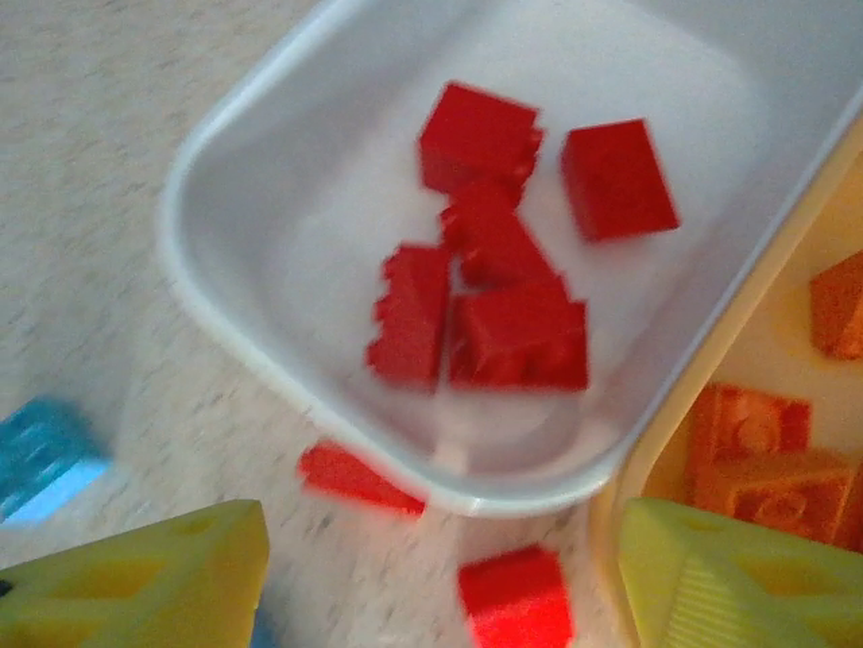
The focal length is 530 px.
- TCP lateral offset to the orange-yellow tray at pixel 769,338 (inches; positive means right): 5.0
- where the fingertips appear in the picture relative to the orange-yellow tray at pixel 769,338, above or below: below
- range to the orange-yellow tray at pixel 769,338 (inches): 7.9
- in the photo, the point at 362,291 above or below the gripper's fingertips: above
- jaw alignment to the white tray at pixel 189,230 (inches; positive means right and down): -3.0, -1.1
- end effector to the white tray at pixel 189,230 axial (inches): 3.5
